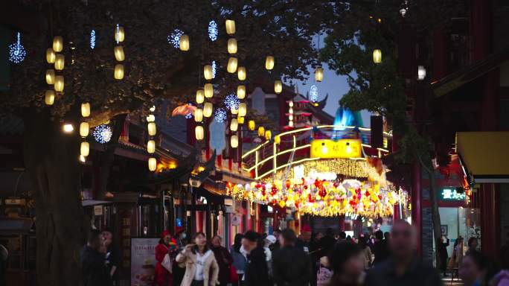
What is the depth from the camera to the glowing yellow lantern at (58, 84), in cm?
2106.2
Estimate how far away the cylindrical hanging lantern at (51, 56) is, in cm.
2093.8
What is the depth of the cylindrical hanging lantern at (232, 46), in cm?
2114.1
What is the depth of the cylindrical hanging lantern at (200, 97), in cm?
2279.7
